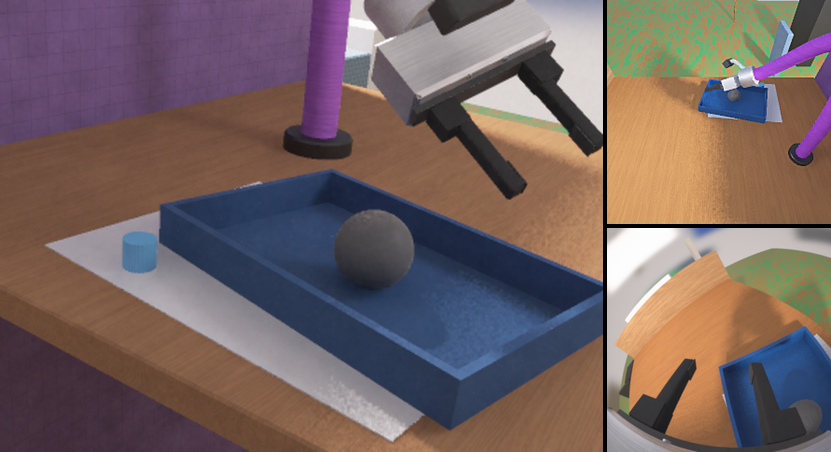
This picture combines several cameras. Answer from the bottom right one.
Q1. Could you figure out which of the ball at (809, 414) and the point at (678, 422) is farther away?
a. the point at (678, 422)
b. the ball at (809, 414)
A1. a.

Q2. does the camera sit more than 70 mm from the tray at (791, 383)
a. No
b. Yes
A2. b.

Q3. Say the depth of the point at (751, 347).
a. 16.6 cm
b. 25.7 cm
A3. b.

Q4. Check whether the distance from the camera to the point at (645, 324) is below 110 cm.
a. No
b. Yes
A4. b.

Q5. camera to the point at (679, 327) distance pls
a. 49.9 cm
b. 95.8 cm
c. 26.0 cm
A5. a.

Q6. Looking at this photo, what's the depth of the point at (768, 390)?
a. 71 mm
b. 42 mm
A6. a.

